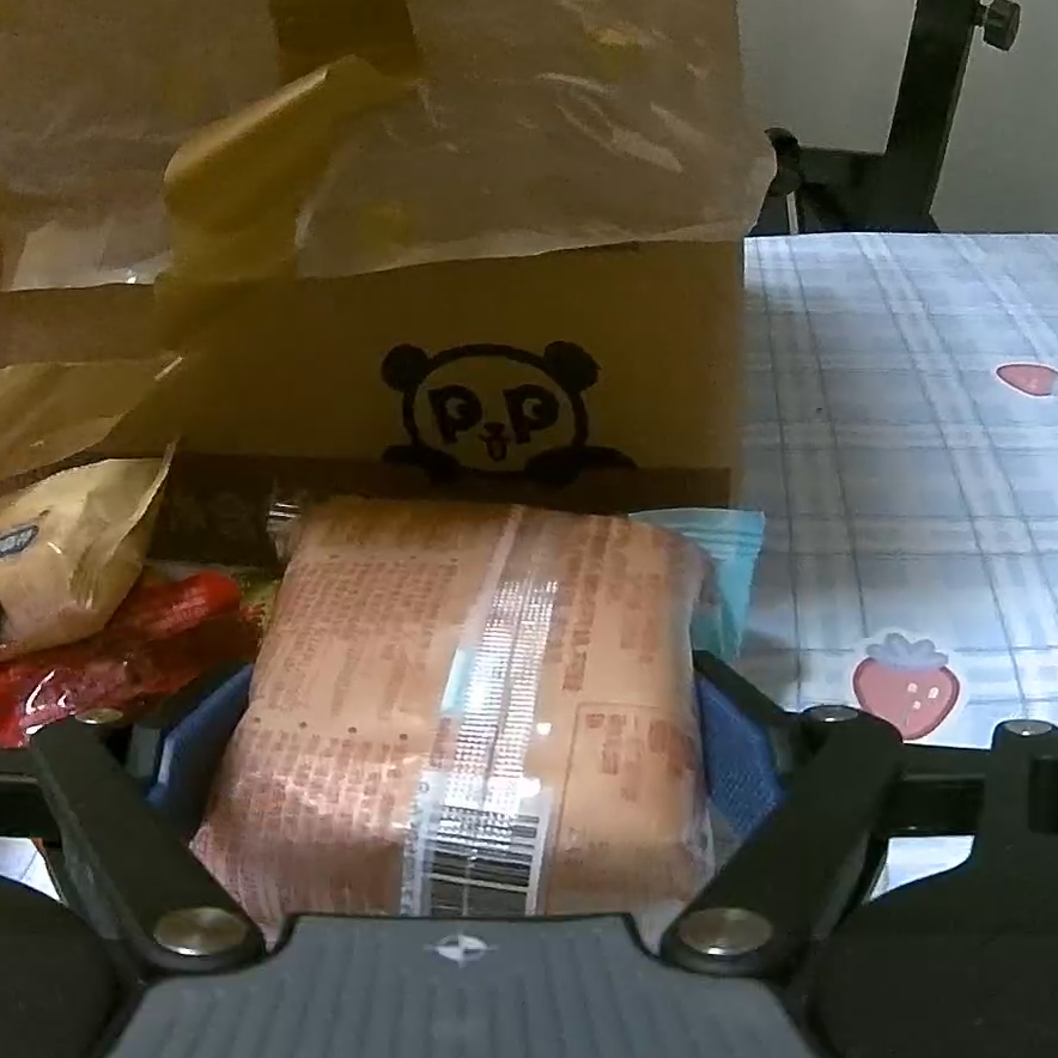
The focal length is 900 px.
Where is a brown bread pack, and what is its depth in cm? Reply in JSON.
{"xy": [470, 728], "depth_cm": 10.9}
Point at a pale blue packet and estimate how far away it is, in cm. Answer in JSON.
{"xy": [723, 625], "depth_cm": 14.5}
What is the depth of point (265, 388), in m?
0.199
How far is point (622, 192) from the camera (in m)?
0.156
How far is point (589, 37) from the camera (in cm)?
14.1
